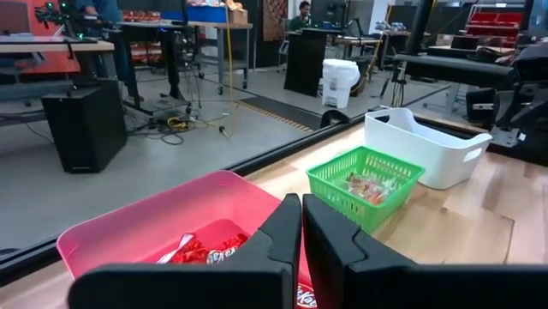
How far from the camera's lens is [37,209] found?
166.7 centimetres

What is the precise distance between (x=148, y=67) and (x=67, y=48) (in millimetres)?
2844

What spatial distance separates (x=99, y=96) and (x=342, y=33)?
375.0 cm

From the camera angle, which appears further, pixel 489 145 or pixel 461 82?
pixel 461 82

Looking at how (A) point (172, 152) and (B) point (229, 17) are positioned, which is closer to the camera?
(A) point (172, 152)

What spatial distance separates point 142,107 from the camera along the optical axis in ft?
10.271

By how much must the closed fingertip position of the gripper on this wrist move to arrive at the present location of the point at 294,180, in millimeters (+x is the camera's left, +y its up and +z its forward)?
(-21, -21, 360)

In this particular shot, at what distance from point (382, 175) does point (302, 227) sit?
392 mm

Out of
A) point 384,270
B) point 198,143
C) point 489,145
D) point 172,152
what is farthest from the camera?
point 198,143

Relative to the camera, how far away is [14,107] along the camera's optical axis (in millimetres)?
2571

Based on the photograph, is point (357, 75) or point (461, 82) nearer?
point (461, 82)

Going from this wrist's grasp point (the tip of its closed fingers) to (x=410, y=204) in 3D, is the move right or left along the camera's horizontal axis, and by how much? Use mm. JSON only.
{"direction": "right", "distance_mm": 195}

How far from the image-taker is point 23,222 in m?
1.555

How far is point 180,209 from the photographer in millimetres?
321

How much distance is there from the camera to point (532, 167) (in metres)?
0.561

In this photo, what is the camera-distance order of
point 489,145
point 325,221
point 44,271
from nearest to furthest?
point 325,221 < point 44,271 < point 489,145

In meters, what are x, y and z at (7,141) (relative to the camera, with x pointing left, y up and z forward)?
(2.412, 0.142, 2.461)

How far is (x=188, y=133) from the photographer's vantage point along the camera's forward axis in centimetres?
287.1

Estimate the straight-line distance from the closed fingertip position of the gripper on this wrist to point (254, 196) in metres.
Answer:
0.214

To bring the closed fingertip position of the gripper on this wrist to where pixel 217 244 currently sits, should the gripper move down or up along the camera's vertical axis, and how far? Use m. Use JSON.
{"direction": "down", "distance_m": 0.083}

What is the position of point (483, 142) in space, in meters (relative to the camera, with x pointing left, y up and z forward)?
(-0.348, 0.024, 0.462)

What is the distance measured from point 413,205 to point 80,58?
9.852 feet

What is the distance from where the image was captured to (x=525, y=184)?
49.3cm

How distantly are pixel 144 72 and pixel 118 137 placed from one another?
2920mm

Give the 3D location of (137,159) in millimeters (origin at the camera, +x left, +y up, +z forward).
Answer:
(1160, -18, 2305)

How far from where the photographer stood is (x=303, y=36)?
4353 mm

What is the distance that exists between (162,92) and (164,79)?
82.0 cm
